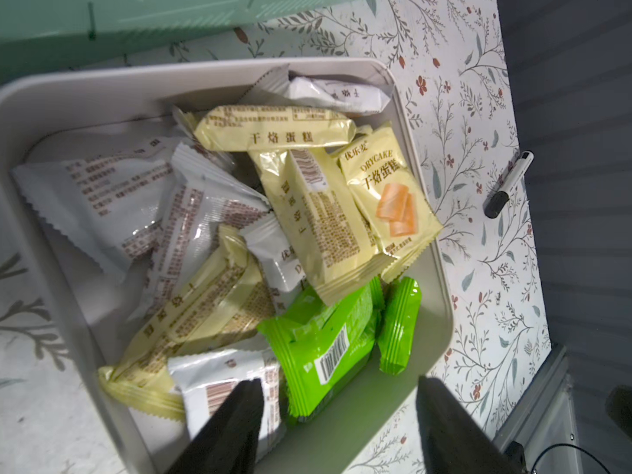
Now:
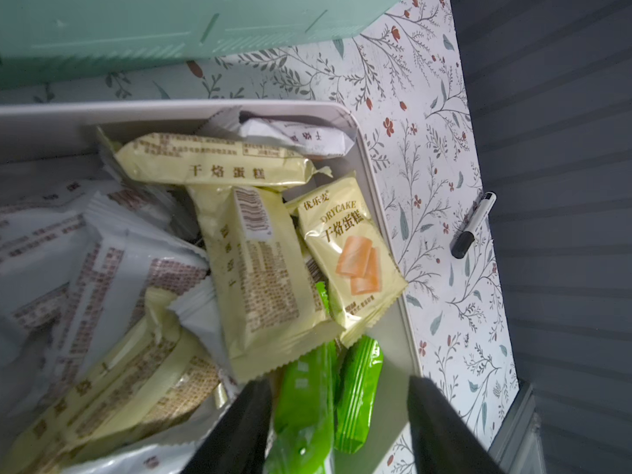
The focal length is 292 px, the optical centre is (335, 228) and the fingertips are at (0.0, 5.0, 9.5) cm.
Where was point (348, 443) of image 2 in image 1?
[391, 366]
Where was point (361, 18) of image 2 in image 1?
out of view
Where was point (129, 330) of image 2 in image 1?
[208, 258]
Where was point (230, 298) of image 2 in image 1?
[304, 242]
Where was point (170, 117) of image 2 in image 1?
[231, 79]
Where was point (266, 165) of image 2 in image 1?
[314, 128]
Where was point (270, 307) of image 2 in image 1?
[337, 246]
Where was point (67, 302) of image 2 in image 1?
[163, 234]
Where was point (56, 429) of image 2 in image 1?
[161, 330]
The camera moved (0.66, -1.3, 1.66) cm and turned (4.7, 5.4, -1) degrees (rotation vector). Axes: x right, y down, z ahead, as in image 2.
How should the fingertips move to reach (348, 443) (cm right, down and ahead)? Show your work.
Match in image 1: (391, 366)
Lens distortion: small
Without the rotation = (391, 366) rotated by (-4.7, -5.4, 1) degrees = (362, 395)
Disparity in y = 395 - 443 = -48 px
Pixels from centre = 395 - 228 = 167 px
Depth = (focal length · move down - pixels from centre · move ahead) / disparity = (292 · (-1.3) - 167 · 1.66) / (-48) = (-379.6 - 277.22) / (-48) = -656.82 / (-48) = 13.7 cm
Right of the camera ≈ 0.6 cm
Down from the camera ≈ 9.5 cm
From the fingertips = (right, down, depth) - fingertips = (0.6, 9.5, 13.7) - (0.0, 5.0, 9.5) = (0.6, 4.5, 4.2) cm
Between the fingers? no
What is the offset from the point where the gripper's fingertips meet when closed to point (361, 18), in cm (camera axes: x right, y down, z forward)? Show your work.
Match in image 1: out of view, so can't triangulate
Depth ≈ 22.9 cm
Right of the camera ≈ 2.1 cm
Down from the camera ≈ -15.4 cm
From the fingertips = (right, down, depth) - fingertips = (2.1, -15.4, 22.9) - (0.0, 5.0, 9.5) = (2.1, -20.4, 13.4) cm
Between the fingers? no
